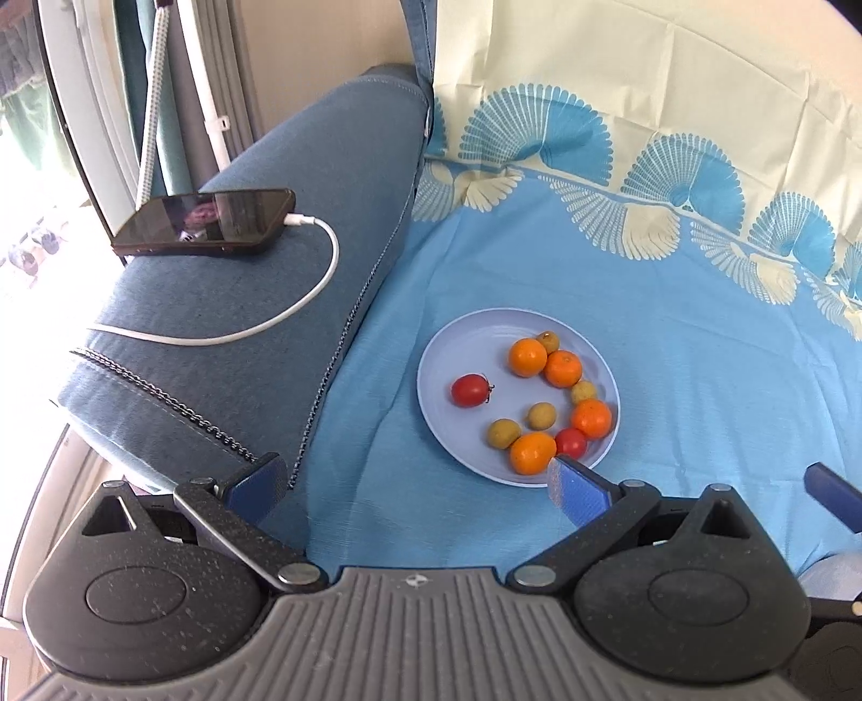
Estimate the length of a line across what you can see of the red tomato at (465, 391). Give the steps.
True size ≈ 3.4 cm
Edge pixels: (452, 396), (489, 384)
Size in the image = √((489 - 452)² + (396 - 384)²) = 39 px
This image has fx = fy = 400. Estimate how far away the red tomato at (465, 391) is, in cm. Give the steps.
Distance = focal length × true size / size in the image = 400 × 3.4 / 39 = 34.9 cm
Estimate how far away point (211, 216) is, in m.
0.26
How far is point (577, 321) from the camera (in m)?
0.43
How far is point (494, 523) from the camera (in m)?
0.30
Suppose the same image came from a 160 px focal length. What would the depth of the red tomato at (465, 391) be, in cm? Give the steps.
Distance = focal length × true size / size in the image = 160 × 3.4 / 39 = 13.9 cm
